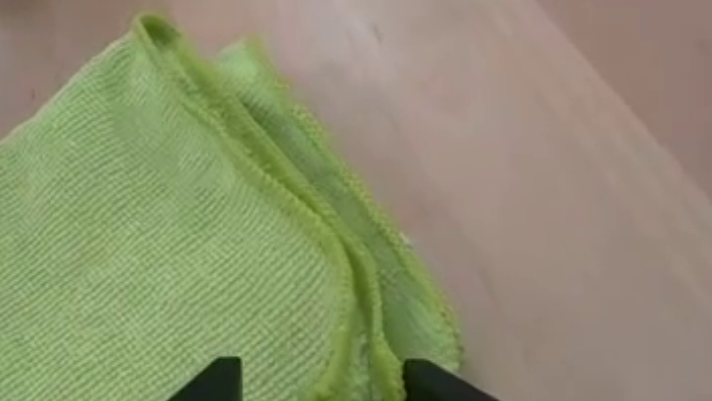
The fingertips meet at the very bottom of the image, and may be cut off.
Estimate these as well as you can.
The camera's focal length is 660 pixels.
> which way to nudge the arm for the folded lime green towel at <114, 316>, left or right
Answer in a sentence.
To grasp the folded lime green towel at <114, 316>, the jaws have to slide left.
